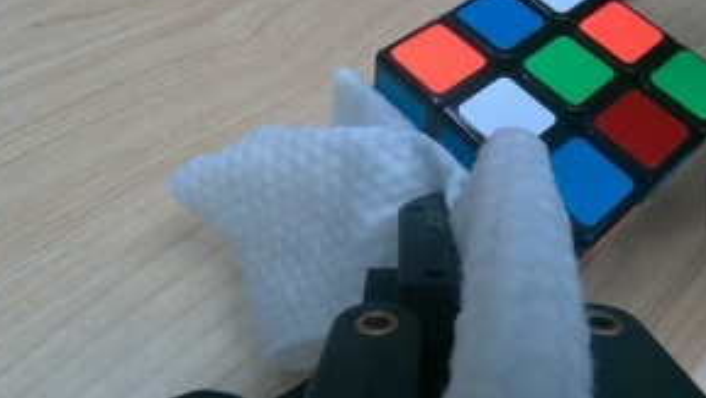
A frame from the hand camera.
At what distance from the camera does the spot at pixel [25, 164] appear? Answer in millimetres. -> 160 millimetres
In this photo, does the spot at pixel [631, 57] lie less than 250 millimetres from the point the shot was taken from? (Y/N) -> Y
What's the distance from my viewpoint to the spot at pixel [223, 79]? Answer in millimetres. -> 177 millimetres
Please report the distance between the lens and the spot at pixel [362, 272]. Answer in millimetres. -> 96 millimetres
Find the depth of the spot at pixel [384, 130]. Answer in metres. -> 0.094 metres
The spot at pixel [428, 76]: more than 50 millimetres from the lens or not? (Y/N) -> Y
